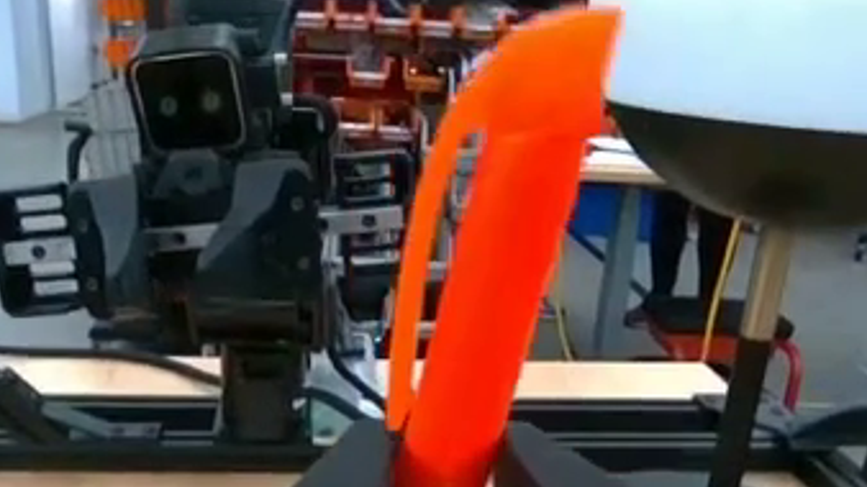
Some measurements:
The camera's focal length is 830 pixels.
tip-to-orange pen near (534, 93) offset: 0.7 centimeters right, 4.7 centimeters up, 1.1 centimeters back
